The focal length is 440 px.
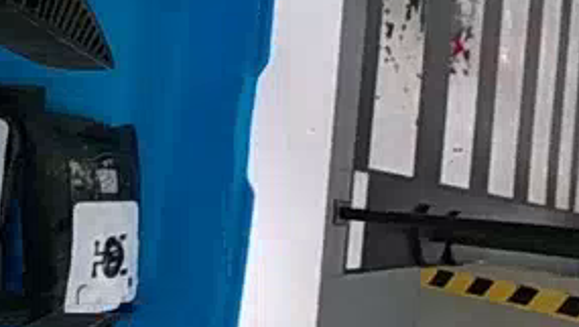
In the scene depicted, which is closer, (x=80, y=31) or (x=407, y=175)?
(x=80, y=31)

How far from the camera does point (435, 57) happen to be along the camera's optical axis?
7.632ft

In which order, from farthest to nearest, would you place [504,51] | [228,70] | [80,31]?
1. [504,51]
2. [228,70]
3. [80,31]

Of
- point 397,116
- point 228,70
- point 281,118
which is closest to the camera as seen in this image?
point 228,70

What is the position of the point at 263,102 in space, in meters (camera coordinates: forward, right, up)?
(0.412, -0.025, 0.056)

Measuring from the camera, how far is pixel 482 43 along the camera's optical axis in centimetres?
278.9

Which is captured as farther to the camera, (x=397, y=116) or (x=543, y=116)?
(x=543, y=116)

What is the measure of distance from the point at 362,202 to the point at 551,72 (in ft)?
9.698

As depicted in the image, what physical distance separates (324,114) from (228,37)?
0.607 feet

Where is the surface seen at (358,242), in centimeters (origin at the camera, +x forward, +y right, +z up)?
(185.4, 28.8, -33.6)

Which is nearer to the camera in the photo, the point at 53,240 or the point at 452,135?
the point at 53,240

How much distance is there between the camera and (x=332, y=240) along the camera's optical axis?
5.622 ft

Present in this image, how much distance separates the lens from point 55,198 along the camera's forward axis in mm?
230

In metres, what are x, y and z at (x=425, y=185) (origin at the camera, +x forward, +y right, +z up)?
(2.286, 0.695, -0.118)

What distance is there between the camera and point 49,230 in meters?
0.229

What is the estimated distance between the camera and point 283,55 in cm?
43.1

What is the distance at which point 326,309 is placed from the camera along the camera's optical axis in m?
1.689

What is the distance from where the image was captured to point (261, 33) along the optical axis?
311mm

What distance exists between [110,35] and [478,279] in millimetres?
2120

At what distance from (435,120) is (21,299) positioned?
91.22 inches

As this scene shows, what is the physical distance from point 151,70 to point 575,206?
5.487 meters

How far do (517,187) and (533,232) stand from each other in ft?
7.594

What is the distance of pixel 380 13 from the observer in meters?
1.938
